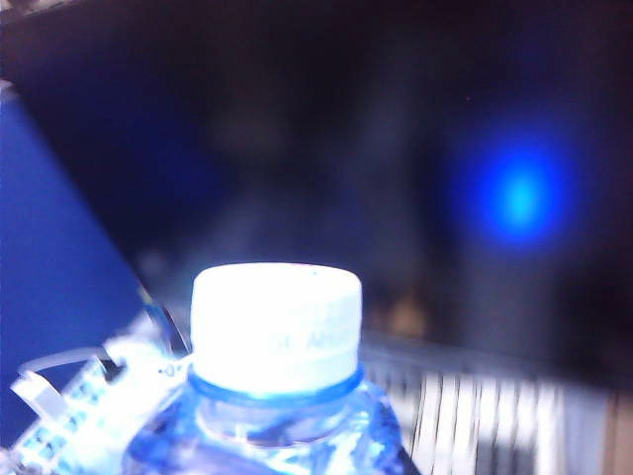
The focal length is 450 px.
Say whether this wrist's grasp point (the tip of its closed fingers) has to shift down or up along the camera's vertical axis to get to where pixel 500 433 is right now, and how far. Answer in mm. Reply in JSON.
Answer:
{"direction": "down", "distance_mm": 173}

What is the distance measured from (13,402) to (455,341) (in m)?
0.648

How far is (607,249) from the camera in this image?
0.928 feet

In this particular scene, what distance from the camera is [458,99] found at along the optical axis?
0.258m

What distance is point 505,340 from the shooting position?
37.4 cm

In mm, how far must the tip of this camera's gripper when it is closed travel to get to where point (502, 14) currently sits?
214

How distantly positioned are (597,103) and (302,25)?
16.7 centimetres

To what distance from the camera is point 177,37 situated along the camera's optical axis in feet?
1.020

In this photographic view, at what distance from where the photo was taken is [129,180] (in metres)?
0.448

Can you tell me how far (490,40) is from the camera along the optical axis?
230mm

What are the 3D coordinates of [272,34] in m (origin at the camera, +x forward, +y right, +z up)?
(0.278, -0.031, 0.124)

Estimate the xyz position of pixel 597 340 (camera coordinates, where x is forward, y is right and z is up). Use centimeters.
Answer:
(33.4, 20.4, -7.8)

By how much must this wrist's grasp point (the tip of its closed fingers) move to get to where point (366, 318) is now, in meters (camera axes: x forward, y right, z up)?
(0.337, 0.052, -0.042)

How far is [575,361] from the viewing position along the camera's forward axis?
1.171 feet

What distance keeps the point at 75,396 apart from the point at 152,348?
0.134 metres

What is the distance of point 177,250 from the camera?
49.6 cm

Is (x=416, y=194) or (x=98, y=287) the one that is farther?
(x=98, y=287)

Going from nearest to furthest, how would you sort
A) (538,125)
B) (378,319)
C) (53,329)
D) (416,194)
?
(538,125)
(416,194)
(378,319)
(53,329)

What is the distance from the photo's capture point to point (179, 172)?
40.7 centimetres

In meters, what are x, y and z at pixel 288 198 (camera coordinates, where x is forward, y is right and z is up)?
(0.369, -0.028, 0.031)

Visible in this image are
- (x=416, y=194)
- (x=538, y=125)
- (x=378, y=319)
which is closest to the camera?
(x=538, y=125)

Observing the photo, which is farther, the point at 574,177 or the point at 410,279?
the point at 410,279

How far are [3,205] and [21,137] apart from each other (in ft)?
0.307

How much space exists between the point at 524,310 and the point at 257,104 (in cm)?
25.1

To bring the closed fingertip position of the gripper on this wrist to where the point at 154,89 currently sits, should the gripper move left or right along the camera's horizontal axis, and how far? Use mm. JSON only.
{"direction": "left", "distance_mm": 122}

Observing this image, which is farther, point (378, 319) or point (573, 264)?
point (378, 319)
